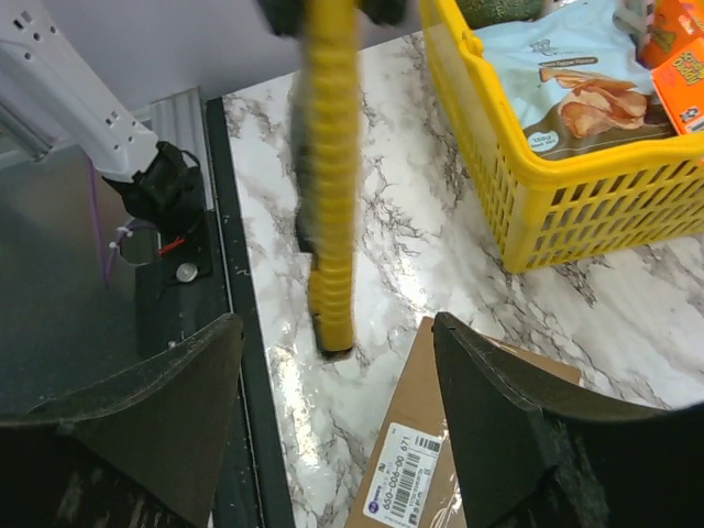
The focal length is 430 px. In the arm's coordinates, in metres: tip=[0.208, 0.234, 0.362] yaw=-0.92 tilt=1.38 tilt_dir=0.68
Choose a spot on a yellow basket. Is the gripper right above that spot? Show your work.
Yellow basket: at (629, 195)
Where the gripper would land: (388, 430)
Offset right in the picture ~ 0.216 m
Offset up in the picture ~ 0.172 m
Picture right, in the arm's axes = (cos(yaw), sin(yaw)) = (cos(-0.92), sin(-0.92)) = (0.606, -0.796)
Picture up, in the arm's axes = (-sin(yaw), cos(yaw)) = (0.796, 0.606)
Move = offset right * picture right + offset up * picture up = 0.216 * (0.606, -0.796) + 0.172 * (0.796, 0.606) = (0.268, -0.068) m
Target = tip + move = (0.208, 0.234) + (0.268, -0.068) = (0.476, 0.166) m
Distance to move = sqrt(0.268**2 + (-0.068)**2) = 0.276 m
Lined up (within 0.02 m)? 0.276 >= 0.02, so no
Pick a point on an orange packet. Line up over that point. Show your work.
Orange packet: at (678, 77)
Where the gripper would land: (388, 430)
Offset right in the picture ~ 0.267 m
Offset up in the picture ~ 0.261 m
Picture right, in the arm's axes = (cos(yaw), sin(yaw)) = (cos(-0.92), sin(-0.92)) = (0.606, -0.796)
Picture up, in the arm's axes = (-sin(yaw), cos(yaw)) = (0.796, 0.606)
Move = offset right * picture right + offset up * picture up = 0.267 * (0.606, -0.796) + 0.261 * (0.796, 0.606) = (0.370, -0.054) m
Target = tip + move = (0.208, 0.234) + (0.370, -0.054) = (0.578, 0.180) m
Distance to move = sqrt(0.370**2 + (-0.054)**2) = 0.374 m
Lined up before moving (within 0.02 m)? 0.374 >= 0.02, so no
